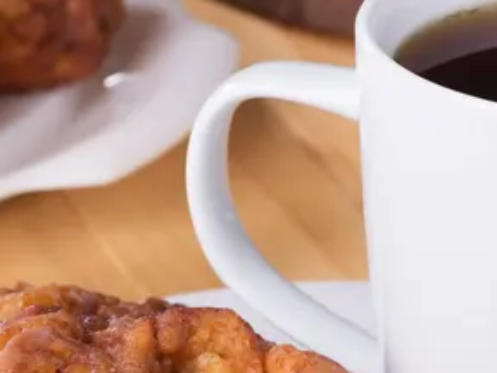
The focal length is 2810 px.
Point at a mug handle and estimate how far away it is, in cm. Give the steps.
Position in the image: (228, 225)
Edge pixels: (245, 69), (297, 339)
Span in pixels = sqrt((297 - 245)^2 + (339 - 69)^2) = 275 px
Real span ≈ 4.9 cm
Depth = focal length * real span / span in pixels = 2810 * 4.9 / 275 = 50.1 cm
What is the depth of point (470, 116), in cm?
43.7
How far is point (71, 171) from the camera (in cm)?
63.2
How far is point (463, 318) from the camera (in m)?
0.45
